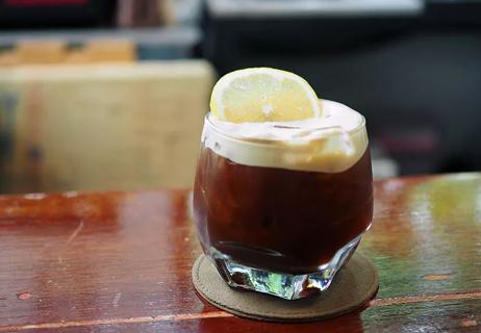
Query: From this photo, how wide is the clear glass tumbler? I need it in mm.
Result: 89 millimeters
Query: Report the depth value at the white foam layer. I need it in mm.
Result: 495 millimeters
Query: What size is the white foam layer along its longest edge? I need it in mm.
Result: 79 millimeters
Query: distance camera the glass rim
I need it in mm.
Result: 496 millimeters
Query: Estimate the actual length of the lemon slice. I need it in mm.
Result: 54 millimeters
